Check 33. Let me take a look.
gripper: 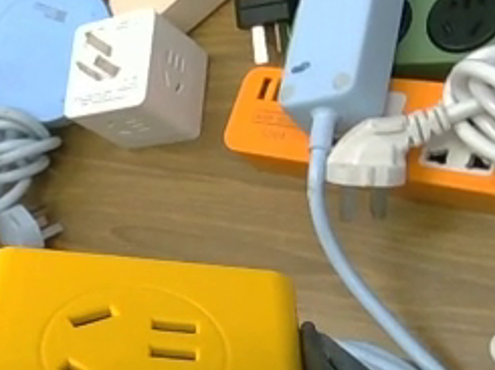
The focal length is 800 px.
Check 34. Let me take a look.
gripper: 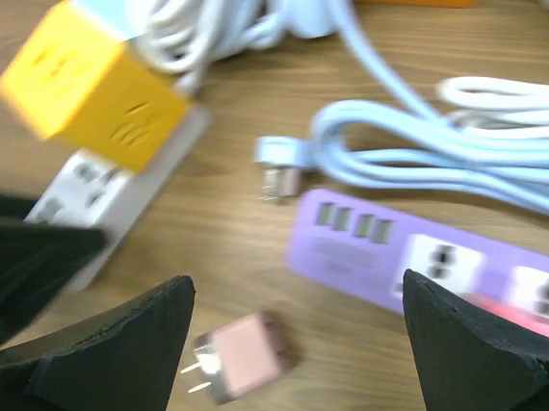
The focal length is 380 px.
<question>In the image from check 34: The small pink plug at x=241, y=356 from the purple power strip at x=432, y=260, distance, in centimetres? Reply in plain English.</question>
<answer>Around 11.5 centimeters.</answer>
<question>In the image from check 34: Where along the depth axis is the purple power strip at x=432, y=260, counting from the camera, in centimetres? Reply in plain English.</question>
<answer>The camera is 18.5 centimeters from the purple power strip at x=432, y=260.</answer>
